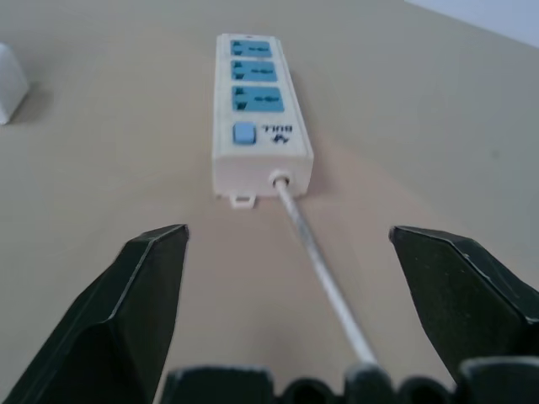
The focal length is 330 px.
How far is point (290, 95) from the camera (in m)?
0.233
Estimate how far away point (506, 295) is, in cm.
6.1
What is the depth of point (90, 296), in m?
0.062
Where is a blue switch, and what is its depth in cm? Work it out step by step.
Pixel: (244, 130)
Edge pixels: (233, 133), (255, 133)
Apparent span = 255 - 233 = 22 px
Actual span: about 1.3 cm
Distance from the camera = focal length * actual span / apparent span = 330 * 1.3 / 22 = 19.5 cm
